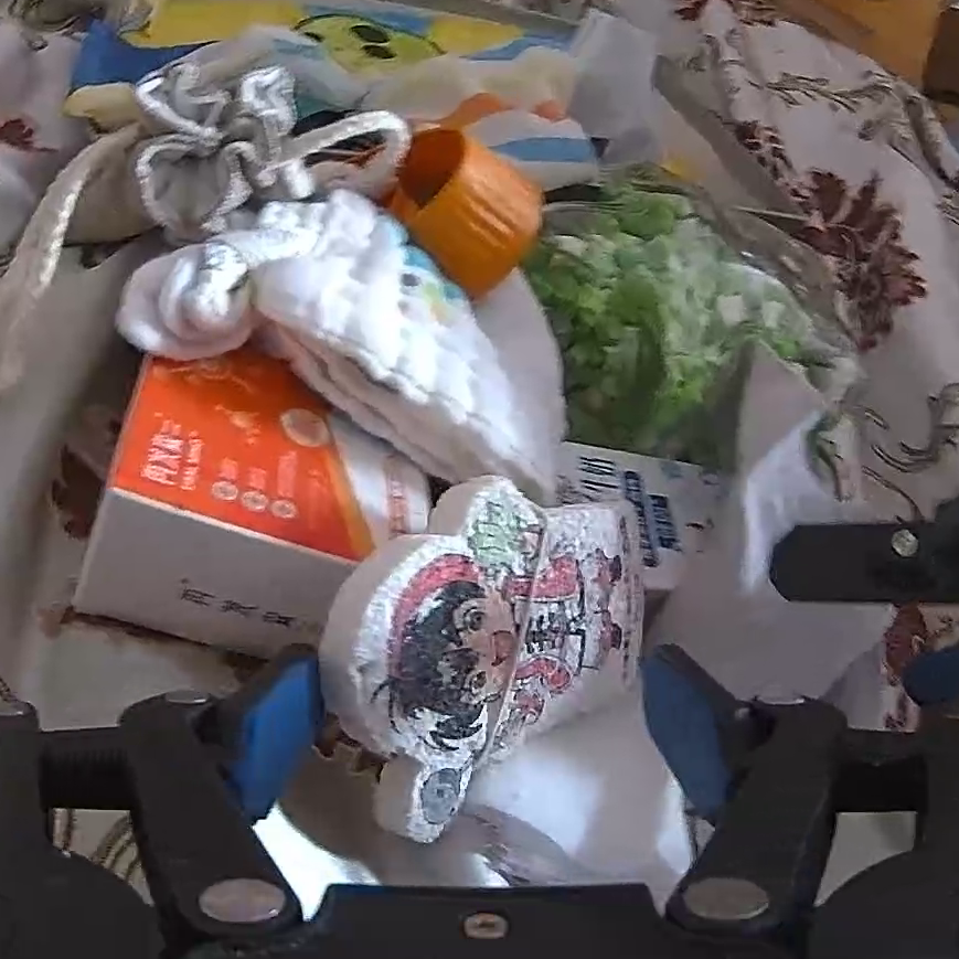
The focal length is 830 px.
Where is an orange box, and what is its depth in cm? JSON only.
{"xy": [246, 497], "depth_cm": 17.1}
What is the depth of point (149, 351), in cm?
18.0
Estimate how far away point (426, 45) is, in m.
0.486
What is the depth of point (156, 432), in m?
0.168
